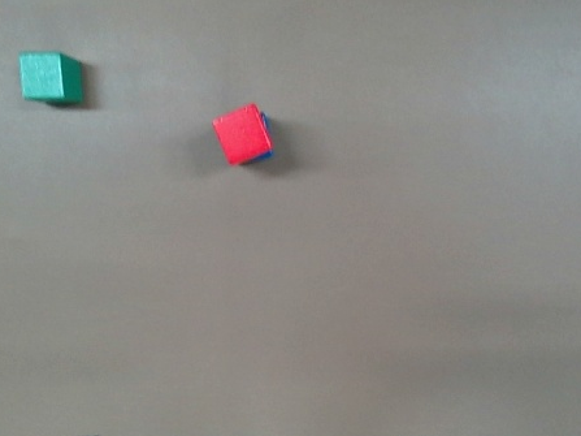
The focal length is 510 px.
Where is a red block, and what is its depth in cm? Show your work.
Position in the image: (242, 134)
Endpoints: (234, 109), (254, 161)
Span in pixels = sqrt((254 - 234)^2 + (161 - 109)^2) = 56 px
Physical span ≈ 5.8 cm
Depth = focal length * physical span / span in pixels = 510 * 5.8 / 56 = 52.8 cm
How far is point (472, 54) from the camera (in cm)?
59.1
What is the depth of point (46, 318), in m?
0.674
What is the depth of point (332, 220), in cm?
63.7
